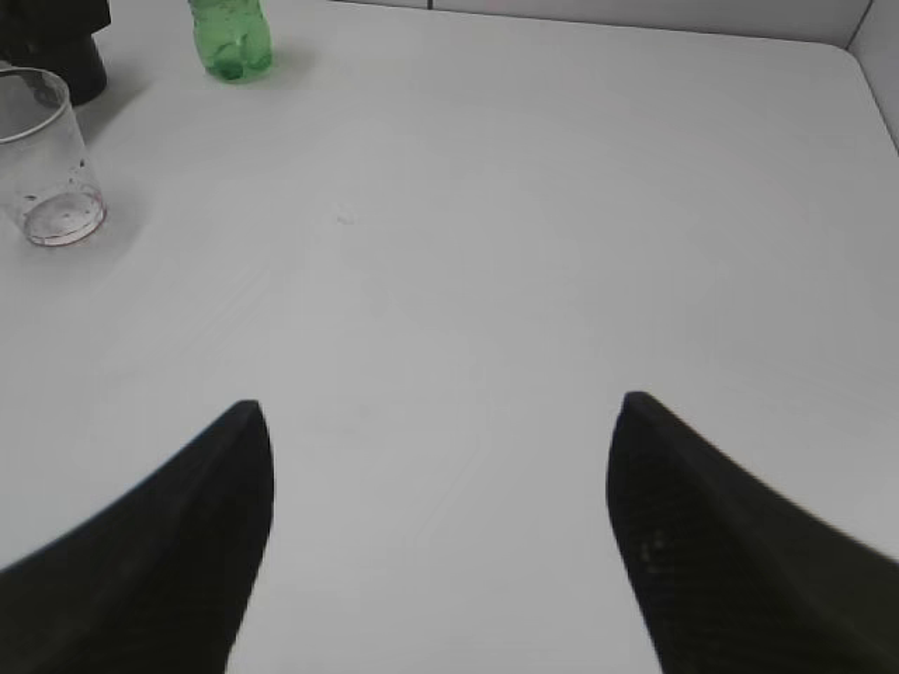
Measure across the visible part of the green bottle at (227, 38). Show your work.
Real size ≈ 5.6 cm
Edges: (196, 42), (268, 33)
Size in the image = √((268 − 196)² + (42 − 33)²) = 73 px
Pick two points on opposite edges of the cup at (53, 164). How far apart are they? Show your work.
Real size ≈ 10.2 cm
Edges: (53, 75), (53, 245)
Size in the image = 245 − 75 = 170 px
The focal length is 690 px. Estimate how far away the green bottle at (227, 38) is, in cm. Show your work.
Distance = focal length × real size ÷ size in the image = 690 × 5.6 ÷ 73 = 52.9 cm
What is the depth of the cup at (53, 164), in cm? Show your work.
Distance = focal length × real size ÷ size in the image = 690 × 10.2 ÷ 170 = 41.4 cm
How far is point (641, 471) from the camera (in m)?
0.107
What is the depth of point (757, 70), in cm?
59.3
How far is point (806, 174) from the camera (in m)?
0.506
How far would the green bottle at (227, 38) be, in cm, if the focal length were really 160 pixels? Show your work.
Distance = focal length × real size ÷ size in the image = 160 × 5.6 ÷ 73 = 12.3 cm
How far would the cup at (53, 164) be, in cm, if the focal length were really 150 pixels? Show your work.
Distance = focal length × real size ÷ size in the image = 150 × 10.2 ÷ 170 = 9.0 cm
